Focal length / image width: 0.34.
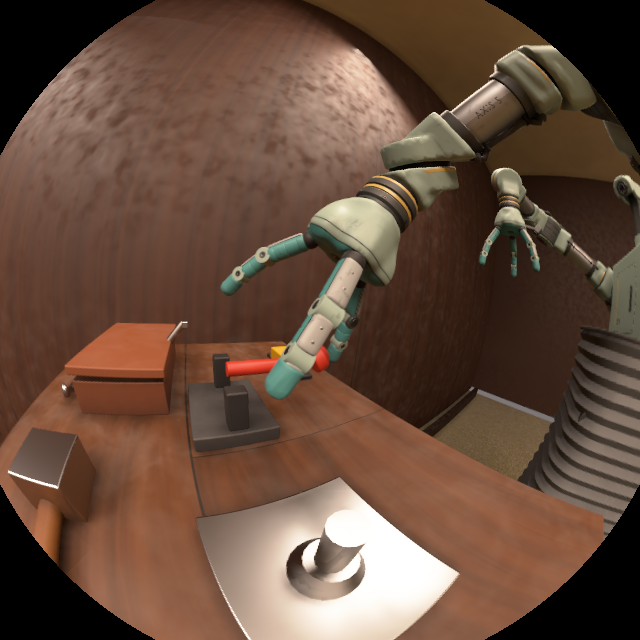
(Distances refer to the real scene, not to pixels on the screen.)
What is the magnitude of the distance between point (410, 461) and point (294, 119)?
0.841 m

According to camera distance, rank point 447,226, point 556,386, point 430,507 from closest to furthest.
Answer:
point 430,507 < point 447,226 < point 556,386

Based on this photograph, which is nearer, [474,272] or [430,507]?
[430,507]

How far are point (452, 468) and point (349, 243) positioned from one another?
0.229 m

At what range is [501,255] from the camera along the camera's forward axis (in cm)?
180.2

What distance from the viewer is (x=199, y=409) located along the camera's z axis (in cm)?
18.7

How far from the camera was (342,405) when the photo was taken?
0.272 m

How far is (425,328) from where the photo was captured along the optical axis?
105.7 centimetres

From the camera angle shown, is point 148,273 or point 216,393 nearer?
point 216,393

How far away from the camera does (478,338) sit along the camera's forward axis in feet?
5.882

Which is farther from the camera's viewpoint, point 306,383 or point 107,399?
point 306,383

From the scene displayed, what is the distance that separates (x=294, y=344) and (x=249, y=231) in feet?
1.553

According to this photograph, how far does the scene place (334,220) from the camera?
6.09 inches

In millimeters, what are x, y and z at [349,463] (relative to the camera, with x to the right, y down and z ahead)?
(27, 131, 166)

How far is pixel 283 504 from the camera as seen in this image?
10.4 cm

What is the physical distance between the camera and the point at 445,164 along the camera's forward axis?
0.494ft

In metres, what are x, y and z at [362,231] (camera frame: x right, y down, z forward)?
(0.032, -0.066, 0.151)

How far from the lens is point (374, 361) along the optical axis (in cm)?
86.5

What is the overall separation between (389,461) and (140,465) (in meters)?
0.224

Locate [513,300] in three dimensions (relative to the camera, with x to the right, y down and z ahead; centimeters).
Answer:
(214.2, -21.6, 171.8)

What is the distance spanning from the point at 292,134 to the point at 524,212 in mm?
741

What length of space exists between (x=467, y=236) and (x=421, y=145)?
154.1 cm

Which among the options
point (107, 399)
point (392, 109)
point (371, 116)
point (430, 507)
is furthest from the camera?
point (392, 109)
